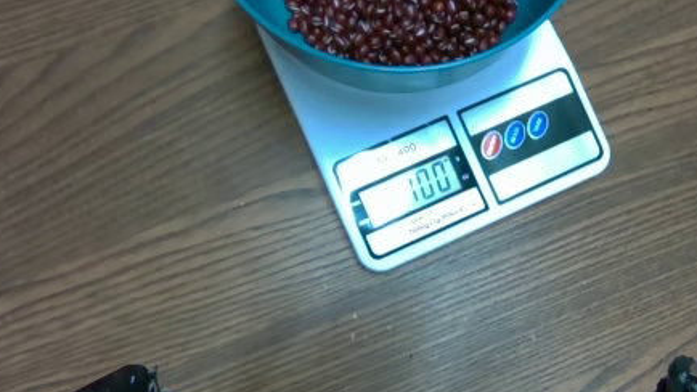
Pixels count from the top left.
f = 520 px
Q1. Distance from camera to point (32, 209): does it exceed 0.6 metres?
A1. No.

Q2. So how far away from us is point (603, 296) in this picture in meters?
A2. 0.276

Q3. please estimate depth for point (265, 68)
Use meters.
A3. 0.316

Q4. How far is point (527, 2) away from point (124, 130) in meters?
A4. 0.231

